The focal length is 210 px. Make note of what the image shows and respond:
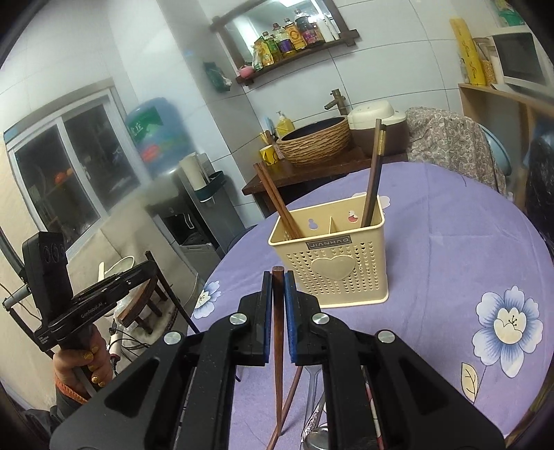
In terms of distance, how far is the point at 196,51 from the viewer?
0.819m

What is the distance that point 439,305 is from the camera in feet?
0.747

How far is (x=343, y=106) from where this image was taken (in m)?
0.983

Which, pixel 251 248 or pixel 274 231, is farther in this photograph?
pixel 251 248

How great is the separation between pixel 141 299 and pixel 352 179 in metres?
0.774

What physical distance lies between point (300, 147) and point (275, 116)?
52.1cm

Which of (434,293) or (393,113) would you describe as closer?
(434,293)

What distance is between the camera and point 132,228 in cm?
98.8

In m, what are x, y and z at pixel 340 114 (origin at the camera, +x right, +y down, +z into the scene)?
(0.346, -0.598, 1.022)

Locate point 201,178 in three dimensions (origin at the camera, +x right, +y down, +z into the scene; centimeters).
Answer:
(-35.9, -21.5, 94.8)

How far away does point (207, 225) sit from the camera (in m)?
1.065

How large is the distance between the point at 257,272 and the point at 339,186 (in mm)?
350

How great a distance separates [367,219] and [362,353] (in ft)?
0.715

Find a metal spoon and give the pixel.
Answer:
(313, 415)

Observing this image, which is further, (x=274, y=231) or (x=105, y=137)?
(x=105, y=137)

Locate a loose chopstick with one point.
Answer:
(287, 405)

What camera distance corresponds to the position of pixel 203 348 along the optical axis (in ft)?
0.210

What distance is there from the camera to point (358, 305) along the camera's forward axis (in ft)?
0.993

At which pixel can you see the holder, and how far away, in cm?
[330, 256], 25.2 cm

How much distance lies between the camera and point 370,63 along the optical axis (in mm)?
824
